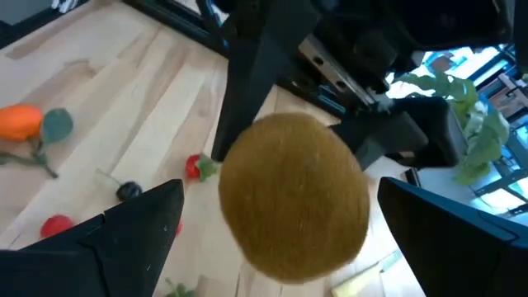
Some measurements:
Hand cam up/down from the gripper's centerline for the brown kiwi at (x=294, y=189) = up
distance camera to the brown kiwi at (x=294, y=189) = 3.3 in
